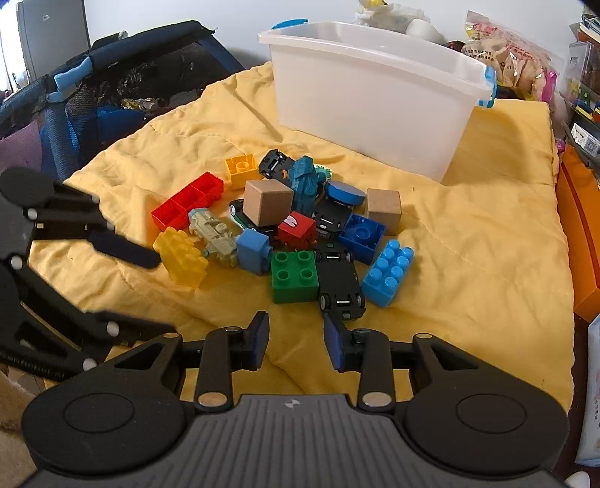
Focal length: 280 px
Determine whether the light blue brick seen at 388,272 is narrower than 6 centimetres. yes
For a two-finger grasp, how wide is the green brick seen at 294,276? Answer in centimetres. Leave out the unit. 3
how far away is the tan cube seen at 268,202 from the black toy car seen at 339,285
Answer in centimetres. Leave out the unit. 8
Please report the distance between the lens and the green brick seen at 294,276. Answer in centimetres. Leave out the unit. 18
